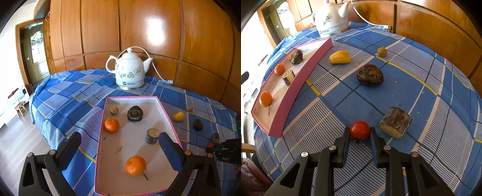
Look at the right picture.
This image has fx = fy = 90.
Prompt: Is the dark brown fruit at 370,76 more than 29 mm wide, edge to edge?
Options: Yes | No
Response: Yes

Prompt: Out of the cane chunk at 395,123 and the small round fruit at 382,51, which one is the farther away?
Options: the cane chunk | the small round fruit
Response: the small round fruit

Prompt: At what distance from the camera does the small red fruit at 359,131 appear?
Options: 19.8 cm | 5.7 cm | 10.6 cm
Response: 10.6 cm

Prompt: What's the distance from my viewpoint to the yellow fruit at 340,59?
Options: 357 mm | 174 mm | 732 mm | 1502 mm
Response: 174 mm

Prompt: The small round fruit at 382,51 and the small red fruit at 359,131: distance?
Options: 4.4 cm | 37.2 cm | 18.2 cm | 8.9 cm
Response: 18.2 cm

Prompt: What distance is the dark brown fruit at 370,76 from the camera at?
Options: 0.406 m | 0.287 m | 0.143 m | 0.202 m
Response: 0.143 m

